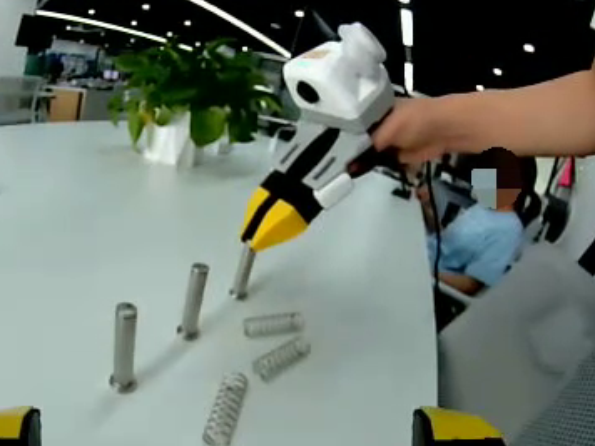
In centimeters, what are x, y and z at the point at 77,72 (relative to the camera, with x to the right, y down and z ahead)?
(-358.2, -275.5, 486.4)

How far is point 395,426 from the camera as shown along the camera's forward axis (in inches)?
8.44

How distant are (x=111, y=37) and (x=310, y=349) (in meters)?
6.767

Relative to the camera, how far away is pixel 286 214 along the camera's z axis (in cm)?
27.5

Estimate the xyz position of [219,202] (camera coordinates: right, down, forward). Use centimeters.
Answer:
(-12.4, -3.3, 56.2)

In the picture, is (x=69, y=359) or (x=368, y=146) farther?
(x=368, y=146)

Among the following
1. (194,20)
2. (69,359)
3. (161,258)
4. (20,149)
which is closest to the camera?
(69,359)

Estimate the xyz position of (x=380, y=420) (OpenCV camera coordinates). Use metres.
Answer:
(0.065, 0.134, 0.218)

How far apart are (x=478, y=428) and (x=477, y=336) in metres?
0.259

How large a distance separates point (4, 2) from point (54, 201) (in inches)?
232.66

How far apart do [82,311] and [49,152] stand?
1.821 ft

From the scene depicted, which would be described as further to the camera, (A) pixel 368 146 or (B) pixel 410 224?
(B) pixel 410 224

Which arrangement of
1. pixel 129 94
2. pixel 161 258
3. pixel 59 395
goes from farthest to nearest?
pixel 129 94 → pixel 161 258 → pixel 59 395

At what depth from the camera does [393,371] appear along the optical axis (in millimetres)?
278

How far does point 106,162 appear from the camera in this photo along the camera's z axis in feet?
2.034

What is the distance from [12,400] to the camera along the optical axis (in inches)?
5.00

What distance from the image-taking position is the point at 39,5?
12.675 feet

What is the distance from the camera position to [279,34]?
5608mm

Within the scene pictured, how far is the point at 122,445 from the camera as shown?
0.137m

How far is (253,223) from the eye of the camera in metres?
0.299

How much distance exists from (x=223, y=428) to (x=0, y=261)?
247mm

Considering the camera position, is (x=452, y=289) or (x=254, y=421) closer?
(x=254, y=421)

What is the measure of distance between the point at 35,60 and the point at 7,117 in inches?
45.36
